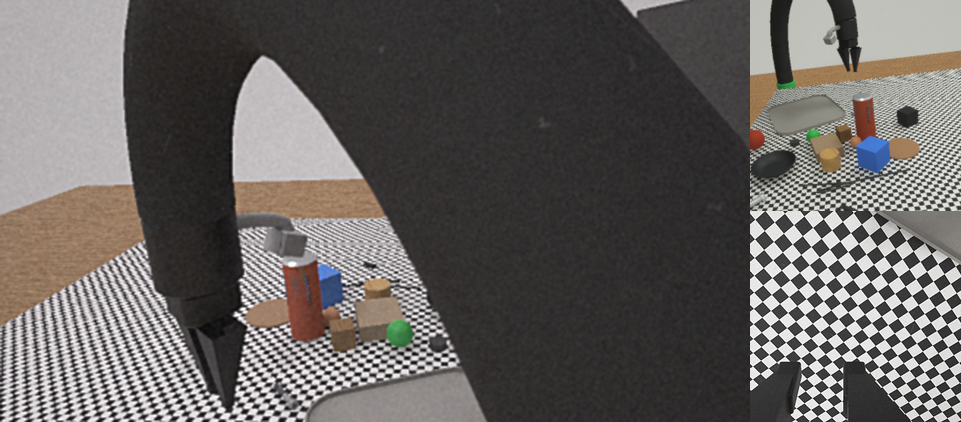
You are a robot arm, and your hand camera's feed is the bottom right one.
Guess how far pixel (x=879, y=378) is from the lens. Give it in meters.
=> 0.285 m from the camera.
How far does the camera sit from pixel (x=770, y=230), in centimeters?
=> Looks like 22.5 cm.
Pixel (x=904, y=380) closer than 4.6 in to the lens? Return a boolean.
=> False
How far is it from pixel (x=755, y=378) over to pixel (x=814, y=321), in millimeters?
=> I get 85 mm.
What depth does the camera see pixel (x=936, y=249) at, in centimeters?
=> Pixel (x=936, y=249) sits about 22.7 cm away.
